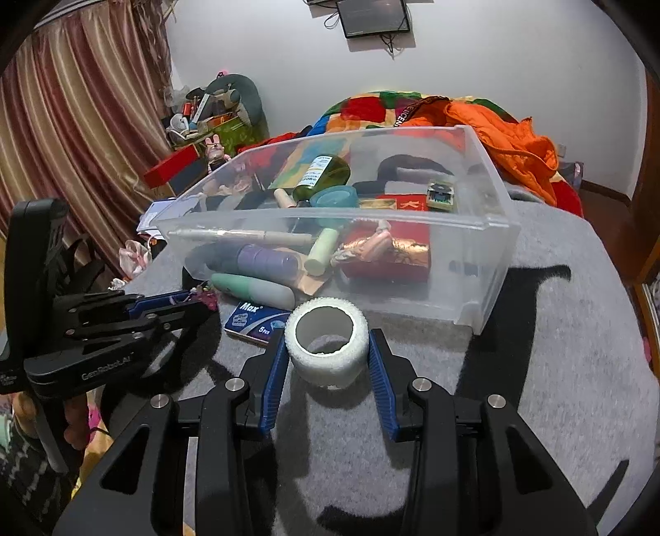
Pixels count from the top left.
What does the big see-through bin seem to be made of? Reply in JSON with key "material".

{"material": "plastic"}

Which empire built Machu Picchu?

Machu Picchu was built by the Inca Empire.

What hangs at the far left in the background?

a striped curtain

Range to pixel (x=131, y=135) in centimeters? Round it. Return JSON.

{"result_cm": 123}

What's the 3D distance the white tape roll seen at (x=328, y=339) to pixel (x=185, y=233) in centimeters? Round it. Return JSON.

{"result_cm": 13}

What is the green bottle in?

the clear container

